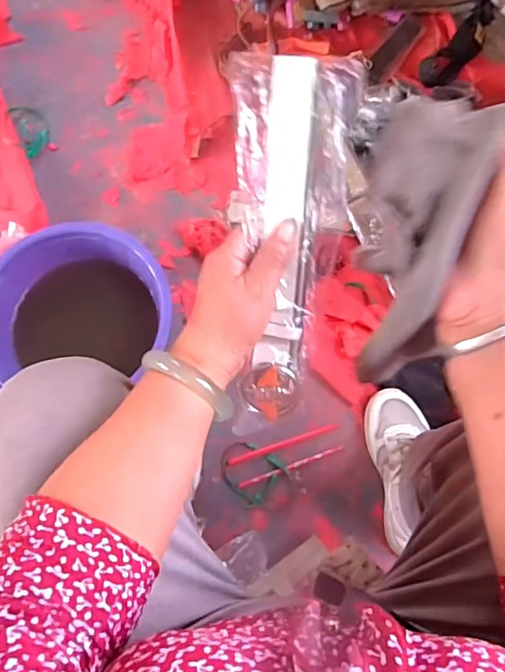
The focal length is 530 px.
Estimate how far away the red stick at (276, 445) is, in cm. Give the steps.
Endpoints: (225, 463), (337, 425)
Real size ~ 18.5 cm
Apparent size = sqrt((337 - 225)**2 + (463 - 425)**2) = 118 px
Depth = focal length * real size / apparent size = 530 * 18.5 / 118 = 83.1 cm
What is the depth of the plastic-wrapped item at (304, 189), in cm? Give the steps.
Endpoints: (285, 54), (285, 413)
Real size ~ 26.1 cm
Apparent size = 413 - 54 = 359 px
Depth = focal length * real size / apparent size = 530 * 26.1 / 359 = 38.5 cm
